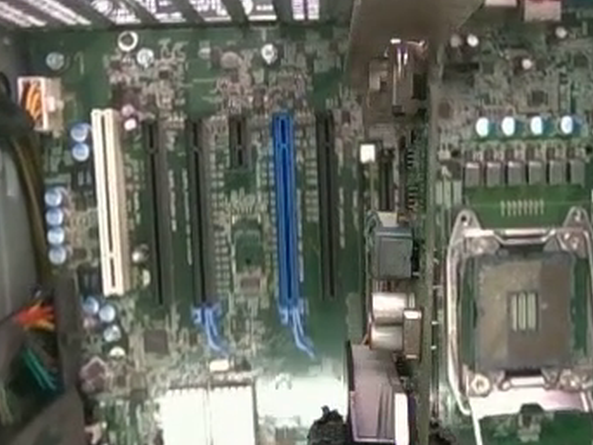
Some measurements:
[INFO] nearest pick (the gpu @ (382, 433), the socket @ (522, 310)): The gpu
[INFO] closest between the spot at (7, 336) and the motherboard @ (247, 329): The spot at (7, 336)
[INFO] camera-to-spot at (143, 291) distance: 337 mm
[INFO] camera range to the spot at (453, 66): 319 mm
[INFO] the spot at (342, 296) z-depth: 334 mm
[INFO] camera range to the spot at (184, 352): 339 mm
